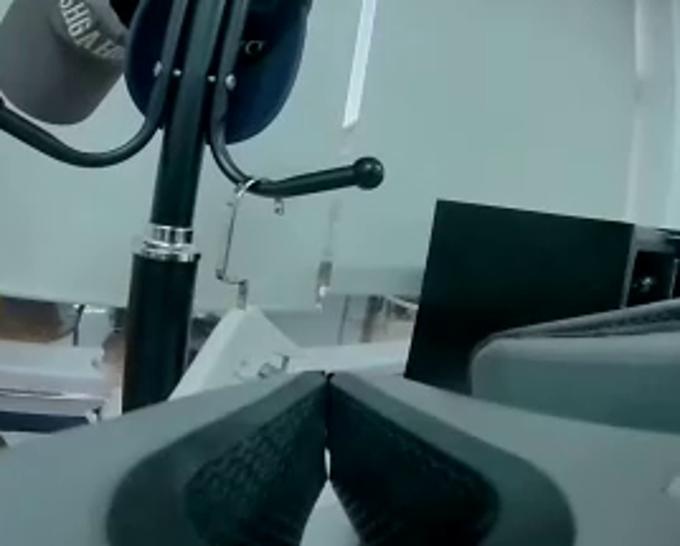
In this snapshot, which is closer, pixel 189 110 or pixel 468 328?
pixel 189 110

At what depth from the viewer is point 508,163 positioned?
1.138 metres

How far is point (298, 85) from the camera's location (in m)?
0.736

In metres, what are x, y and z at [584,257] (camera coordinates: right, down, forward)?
(0.343, -0.010, 0.494)

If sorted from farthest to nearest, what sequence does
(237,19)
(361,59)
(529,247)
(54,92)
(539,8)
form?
(539,8) → (361,59) → (529,247) → (54,92) → (237,19)

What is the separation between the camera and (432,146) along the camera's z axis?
96.0 centimetres

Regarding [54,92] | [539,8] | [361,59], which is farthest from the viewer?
[539,8]

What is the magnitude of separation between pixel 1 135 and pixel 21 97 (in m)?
0.401

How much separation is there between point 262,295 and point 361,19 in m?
0.680

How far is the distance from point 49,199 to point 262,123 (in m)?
0.535

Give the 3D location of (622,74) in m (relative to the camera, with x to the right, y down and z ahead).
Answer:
(1.473, -0.938, 1.533)

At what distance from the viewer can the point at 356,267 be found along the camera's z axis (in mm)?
936

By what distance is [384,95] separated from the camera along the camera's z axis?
0.846 metres

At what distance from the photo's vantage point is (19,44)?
22.3cm

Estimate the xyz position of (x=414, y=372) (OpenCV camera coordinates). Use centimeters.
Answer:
(14.9, 20.1, 77.4)

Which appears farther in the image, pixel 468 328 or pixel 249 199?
pixel 249 199

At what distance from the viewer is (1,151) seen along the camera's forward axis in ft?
1.645

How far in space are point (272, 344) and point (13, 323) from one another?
0.981 meters

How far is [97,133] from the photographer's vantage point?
0.572 m

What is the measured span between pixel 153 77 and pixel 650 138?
7.846 ft

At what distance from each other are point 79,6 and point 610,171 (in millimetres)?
2074

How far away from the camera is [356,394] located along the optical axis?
3.96 inches

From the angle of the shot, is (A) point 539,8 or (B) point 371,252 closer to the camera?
(B) point 371,252
